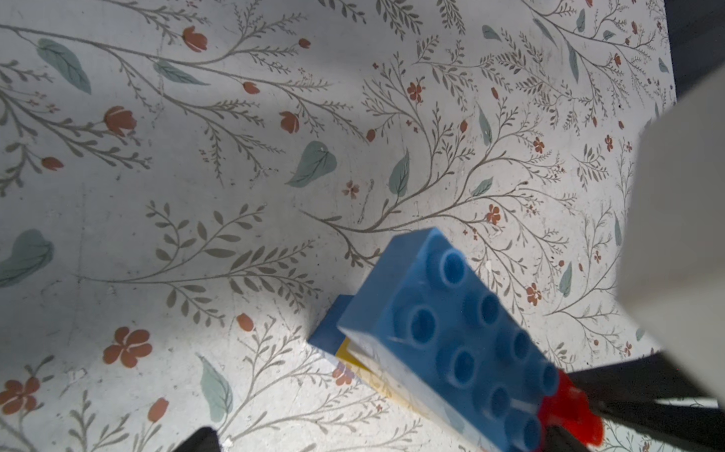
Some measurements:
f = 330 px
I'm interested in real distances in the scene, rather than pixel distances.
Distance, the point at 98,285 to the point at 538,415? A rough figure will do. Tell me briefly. The distance is about 0.17 m.
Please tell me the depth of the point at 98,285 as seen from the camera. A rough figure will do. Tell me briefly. Estimated at 0.14 m.
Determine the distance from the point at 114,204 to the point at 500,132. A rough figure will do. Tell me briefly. About 0.26 m.
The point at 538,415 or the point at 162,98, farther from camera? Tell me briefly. The point at 162,98 is the more distant one.
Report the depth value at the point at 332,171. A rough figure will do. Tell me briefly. Maybe 0.20 m.
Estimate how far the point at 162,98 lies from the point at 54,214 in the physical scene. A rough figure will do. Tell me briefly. The distance is about 0.06 m.
